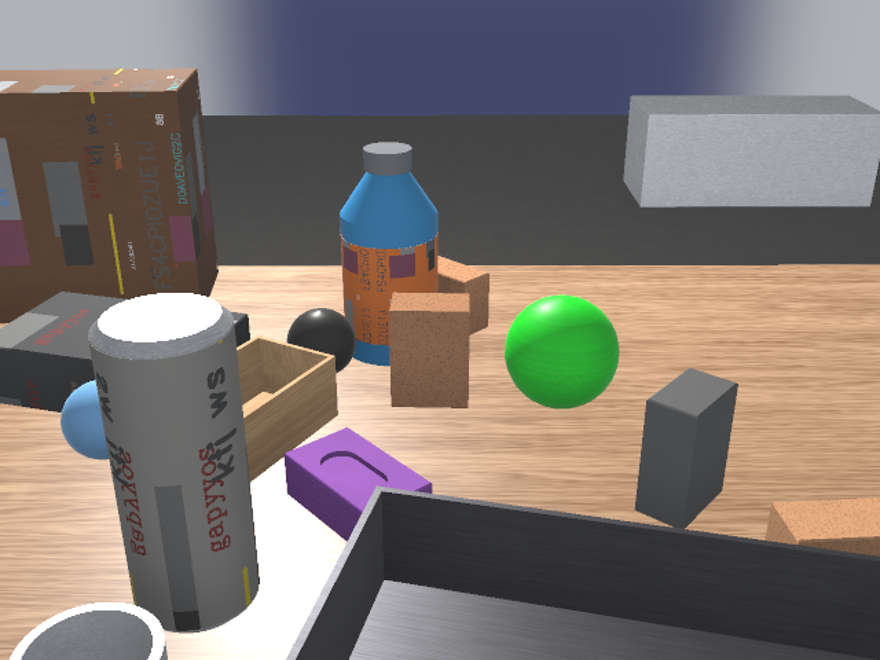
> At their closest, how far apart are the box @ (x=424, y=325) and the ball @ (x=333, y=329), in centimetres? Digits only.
2.8
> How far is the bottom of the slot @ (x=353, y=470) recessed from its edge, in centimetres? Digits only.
0.3
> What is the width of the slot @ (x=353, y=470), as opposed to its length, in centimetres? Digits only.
2.0
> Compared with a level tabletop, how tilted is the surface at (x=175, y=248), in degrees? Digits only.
90
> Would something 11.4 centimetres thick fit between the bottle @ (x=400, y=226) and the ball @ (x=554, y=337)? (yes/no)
no
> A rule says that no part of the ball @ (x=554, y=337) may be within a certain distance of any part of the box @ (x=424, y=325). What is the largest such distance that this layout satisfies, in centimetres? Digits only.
2.1
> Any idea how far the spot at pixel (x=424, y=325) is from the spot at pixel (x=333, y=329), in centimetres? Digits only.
6.7
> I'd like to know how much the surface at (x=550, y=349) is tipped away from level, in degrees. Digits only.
63
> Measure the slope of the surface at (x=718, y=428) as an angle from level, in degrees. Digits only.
90
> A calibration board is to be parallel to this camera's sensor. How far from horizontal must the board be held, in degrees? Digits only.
65
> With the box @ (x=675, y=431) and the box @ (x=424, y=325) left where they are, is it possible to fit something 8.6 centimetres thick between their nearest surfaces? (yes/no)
yes
